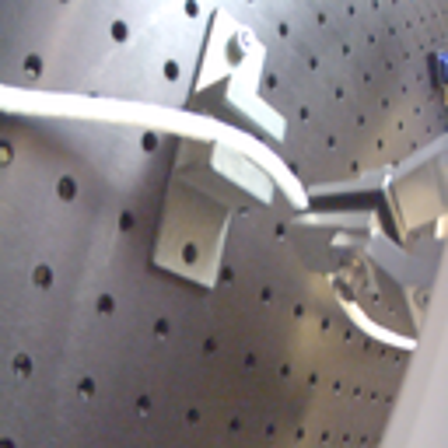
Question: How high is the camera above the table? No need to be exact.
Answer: about 5 inches

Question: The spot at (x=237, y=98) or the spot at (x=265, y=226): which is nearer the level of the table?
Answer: the spot at (x=265, y=226)

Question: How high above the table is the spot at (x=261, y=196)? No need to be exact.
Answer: about 1 inch

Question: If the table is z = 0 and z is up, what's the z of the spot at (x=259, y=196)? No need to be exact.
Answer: about 1 inch

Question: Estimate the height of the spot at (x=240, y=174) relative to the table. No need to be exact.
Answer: about 1 inch

